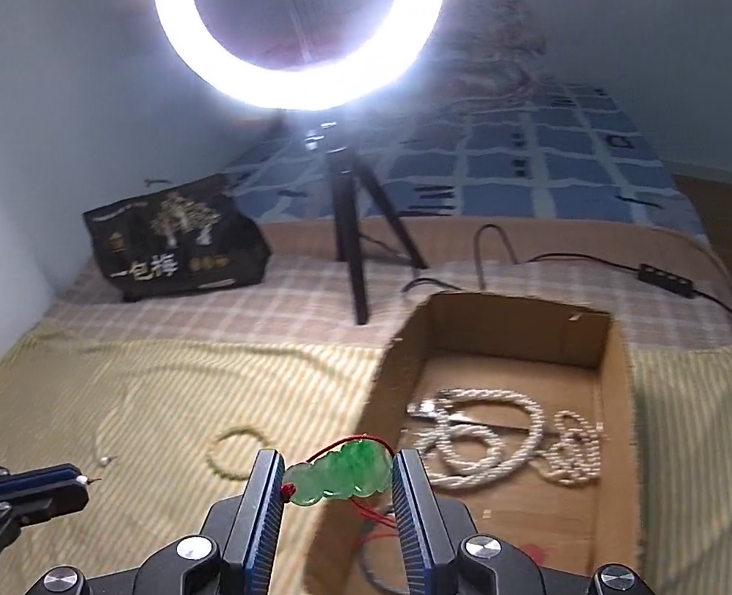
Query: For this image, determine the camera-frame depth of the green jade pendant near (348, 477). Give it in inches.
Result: about 4.6in
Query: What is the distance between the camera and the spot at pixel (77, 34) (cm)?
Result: about 61.9cm
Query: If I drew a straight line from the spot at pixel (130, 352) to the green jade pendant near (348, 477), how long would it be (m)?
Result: about 0.467m
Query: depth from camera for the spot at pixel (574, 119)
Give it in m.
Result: about 0.990m
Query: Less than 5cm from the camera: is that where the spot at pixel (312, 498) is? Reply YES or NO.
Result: NO
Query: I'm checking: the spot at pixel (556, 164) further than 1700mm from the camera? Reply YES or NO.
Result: NO
